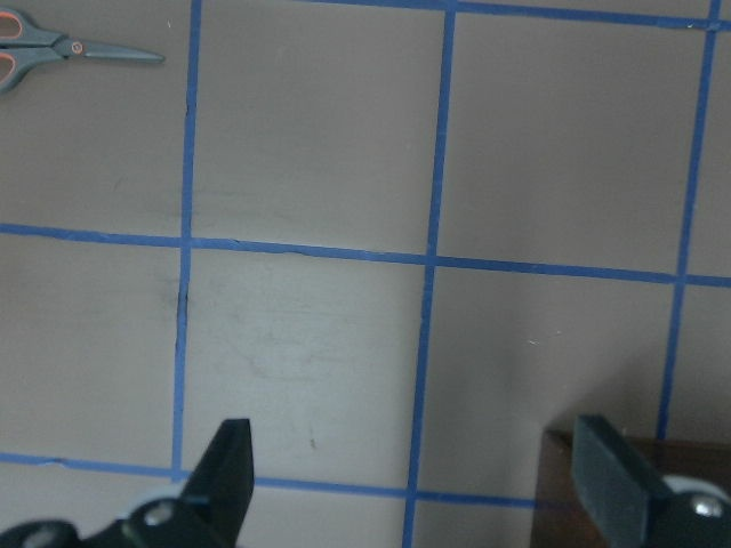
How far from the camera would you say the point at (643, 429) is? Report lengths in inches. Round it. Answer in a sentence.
Seen from the camera, the point at (643, 429) lies at a depth of 20 inches.
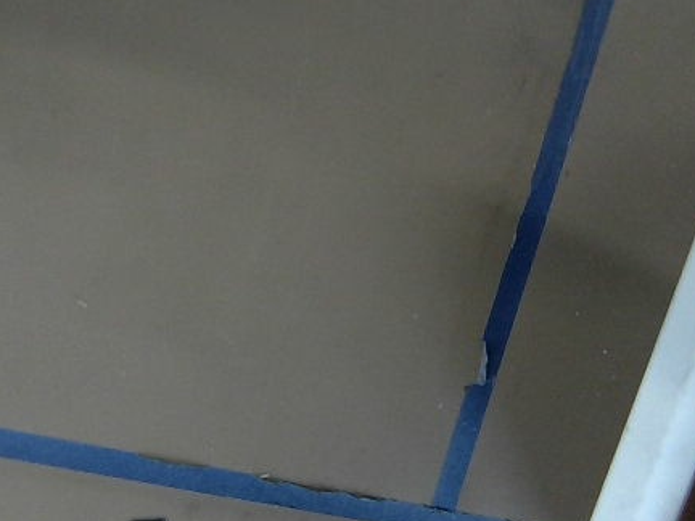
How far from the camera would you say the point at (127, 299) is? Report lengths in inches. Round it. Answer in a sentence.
Seen from the camera, the point at (127, 299) lies at a depth of 10 inches.
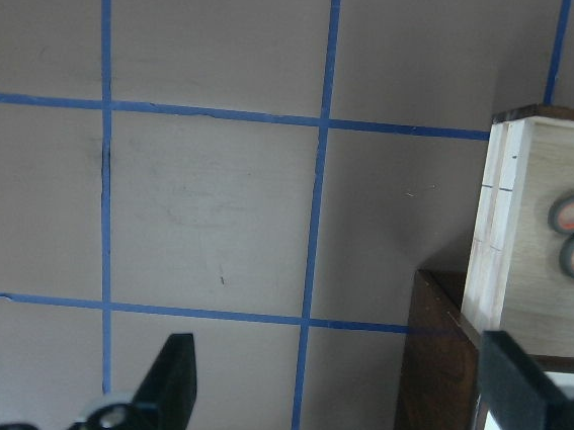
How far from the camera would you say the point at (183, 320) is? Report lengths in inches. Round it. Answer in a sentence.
Seen from the camera, the point at (183, 320) lies at a depth of 22 inches.
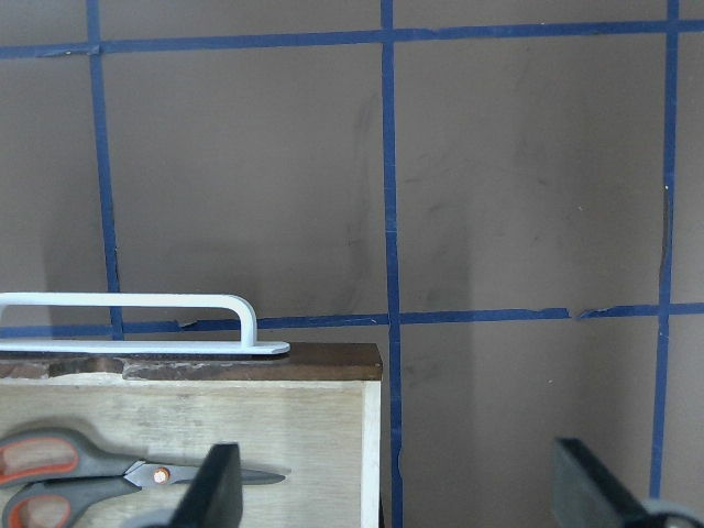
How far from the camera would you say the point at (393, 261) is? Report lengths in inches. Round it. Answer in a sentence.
Seen from the camera, the point at (393, 261) lies at a depth of 18 inches.
